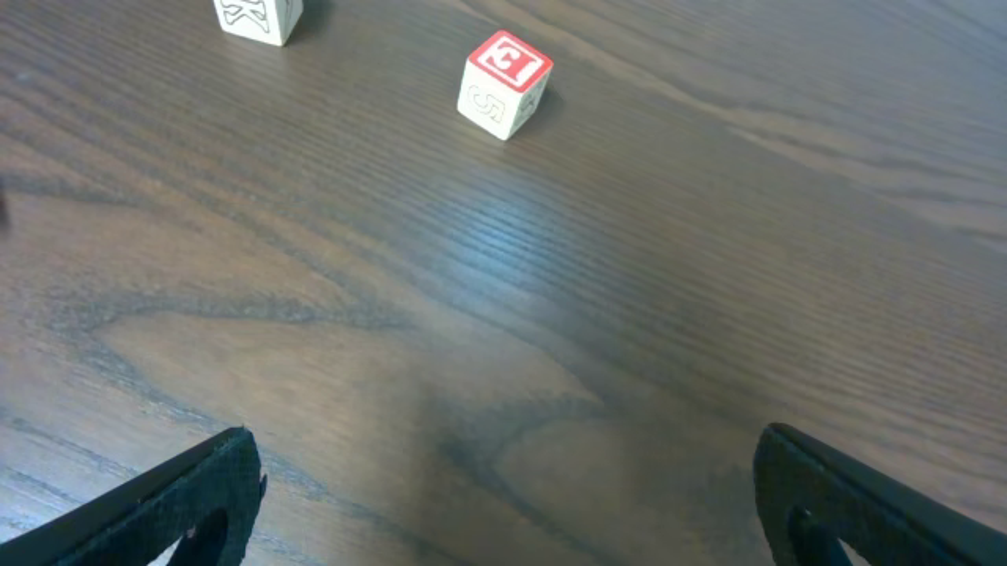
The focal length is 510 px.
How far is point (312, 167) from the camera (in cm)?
21.3
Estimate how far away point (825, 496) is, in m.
0.072
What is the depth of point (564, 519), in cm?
17.5
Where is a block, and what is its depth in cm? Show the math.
Position in the image: (509, 69)
Edge pixels: (475, 123), (528, 44)
Apparent size = sqrt((528 - 475)**2 + (123 - 44)**2) = 95 px
Real size ~ 4.1 cm
Distance = focal length * real size / apparent size = 510 * 4.1 / 95 = 22.0 cm
